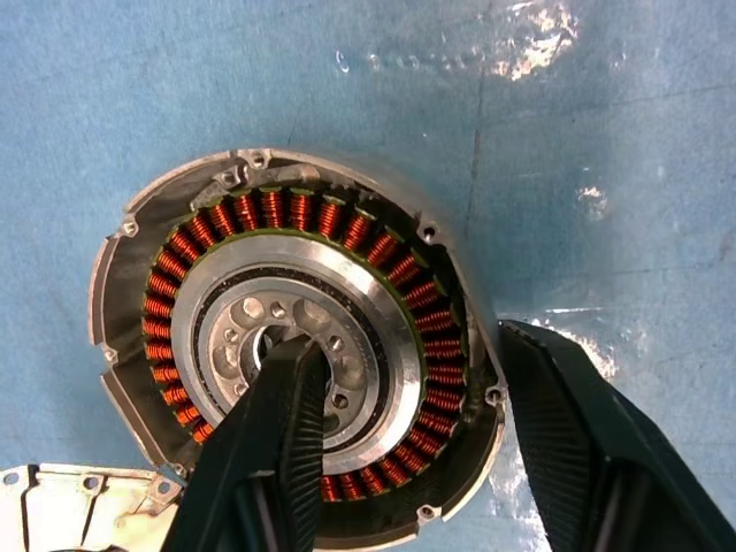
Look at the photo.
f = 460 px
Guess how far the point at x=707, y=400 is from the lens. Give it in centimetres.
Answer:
Approximately 10.5 centimetres.
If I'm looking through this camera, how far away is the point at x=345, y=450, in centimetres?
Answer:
The camera is 10.6 centimetres from the point at x=345, y=450.
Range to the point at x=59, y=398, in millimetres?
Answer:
165 millimetres.
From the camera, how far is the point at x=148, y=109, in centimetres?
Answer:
11.8 centimetres.
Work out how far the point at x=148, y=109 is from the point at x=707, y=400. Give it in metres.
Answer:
Somewhere around 0.157 metres.
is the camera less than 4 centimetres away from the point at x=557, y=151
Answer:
No
